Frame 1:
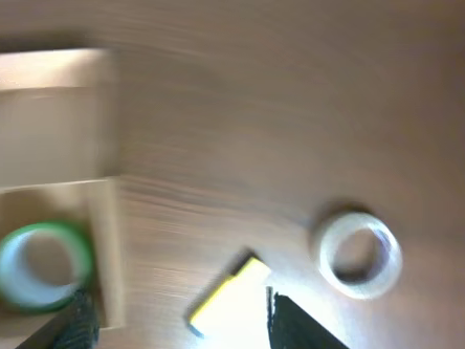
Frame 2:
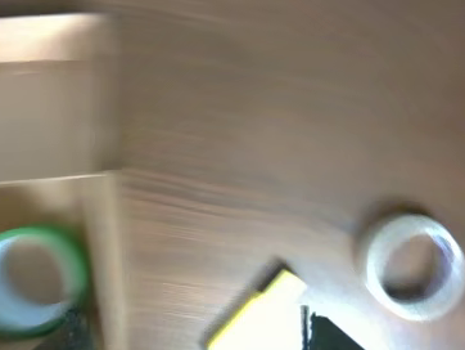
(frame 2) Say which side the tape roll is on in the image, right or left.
Right
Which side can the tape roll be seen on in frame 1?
Right
